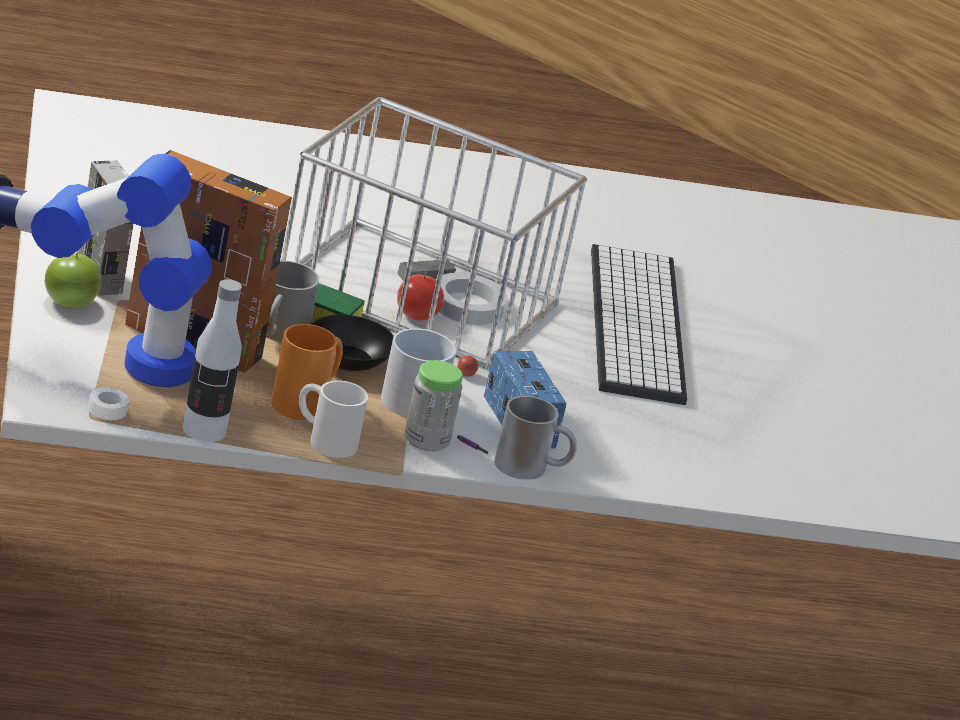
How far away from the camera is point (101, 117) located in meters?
5.578

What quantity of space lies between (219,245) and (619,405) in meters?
0.639

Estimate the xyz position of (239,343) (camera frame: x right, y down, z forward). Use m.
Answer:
(-0.325, -0.022, 4.753)

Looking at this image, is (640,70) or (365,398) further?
(640,70)

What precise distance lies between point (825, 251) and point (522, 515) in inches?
38.16

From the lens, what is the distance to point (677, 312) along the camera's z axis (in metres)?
5.356

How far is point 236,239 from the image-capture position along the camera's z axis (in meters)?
4.896

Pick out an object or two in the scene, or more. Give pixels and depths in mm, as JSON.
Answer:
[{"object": "bottle", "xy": [215, 369], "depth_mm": 4746}, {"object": "mug", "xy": [336, 417], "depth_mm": 4800}]

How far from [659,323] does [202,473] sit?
126.8 centimetres

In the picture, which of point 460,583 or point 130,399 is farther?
point 460,583

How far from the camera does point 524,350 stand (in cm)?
519.3

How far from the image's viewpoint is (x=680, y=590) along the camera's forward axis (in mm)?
6255

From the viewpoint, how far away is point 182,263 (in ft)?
15.837

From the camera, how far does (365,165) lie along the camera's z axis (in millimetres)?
5375

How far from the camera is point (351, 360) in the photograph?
499.6 centimetres

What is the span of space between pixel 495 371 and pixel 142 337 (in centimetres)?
50.3

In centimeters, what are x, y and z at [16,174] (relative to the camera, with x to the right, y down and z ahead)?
(-93.7, -37.5, 711.7)
